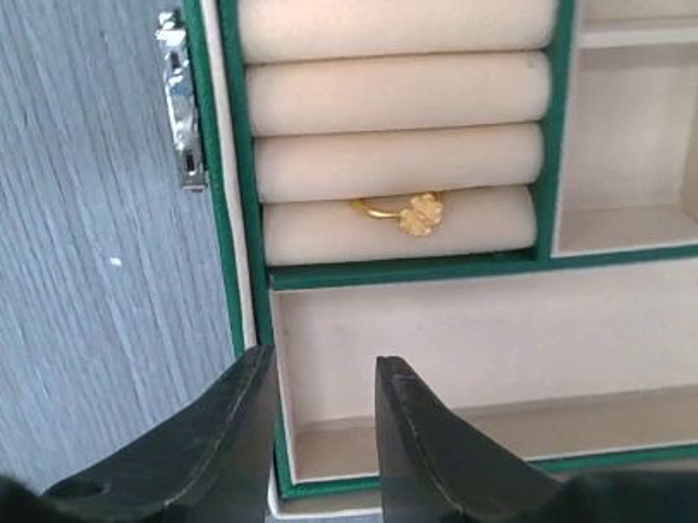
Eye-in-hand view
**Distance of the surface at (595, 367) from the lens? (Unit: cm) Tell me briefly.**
Maybe 20.7 cm.

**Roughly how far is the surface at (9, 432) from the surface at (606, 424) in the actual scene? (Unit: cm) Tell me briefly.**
20.4 cm or so.

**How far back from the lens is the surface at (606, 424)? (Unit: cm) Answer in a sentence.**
I'd say 20.7 cm.

